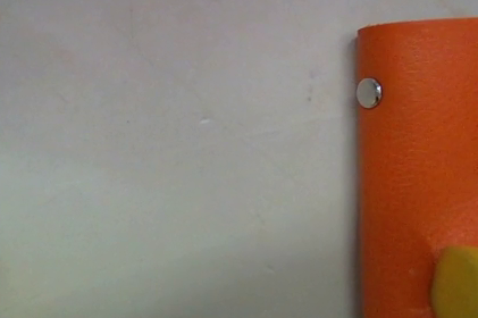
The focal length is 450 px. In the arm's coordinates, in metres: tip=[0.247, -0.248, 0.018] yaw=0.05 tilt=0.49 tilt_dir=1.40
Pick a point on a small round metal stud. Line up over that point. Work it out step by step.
Small round metal stud: at (368, 93)
Going straight down, the gripper lands at: (206, 265)
Gap right in the picture ≈ 0.033 m
Gap up in the picture ≈ 0.036 m
Picture right, in the arm's axes = (cos(yaw), sin(yaw)) = (cos(0.05), sin(0.05)) = (0.999, 0.050)
Picture up, in the arm's axes = (-sin(yaw), cos(yaw)) = (-0.050, 0.999)
Move = gap right × picture right + gap up × picture up = 0.033 × (0.999, 0.050) + 0.036 × (-0.050, 0.999) = (0.031, 0.038) m
Target = tip + move = (0.247, -0.248) + (0.031, 0.038) = (0.278, -0.210) m
Distance to move = √(0.031² + 0.038²) = 0.049 m
Lined up already (within 0.02 m)? 0.049 ≥ 0.02, so no
